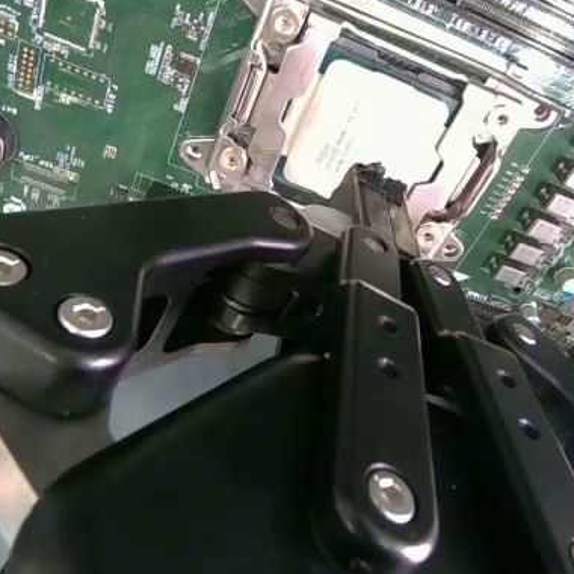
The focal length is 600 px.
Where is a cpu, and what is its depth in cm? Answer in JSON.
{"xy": [361, 124], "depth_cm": 17.8}
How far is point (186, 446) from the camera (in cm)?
6.8
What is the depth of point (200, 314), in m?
0.112
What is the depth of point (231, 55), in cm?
17.6
